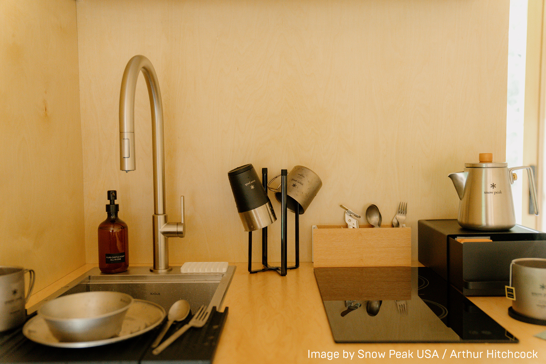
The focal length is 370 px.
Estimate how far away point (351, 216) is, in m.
1.189
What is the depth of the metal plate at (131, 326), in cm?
70.8
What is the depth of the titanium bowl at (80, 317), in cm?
66.0
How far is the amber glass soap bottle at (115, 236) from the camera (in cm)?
105.7
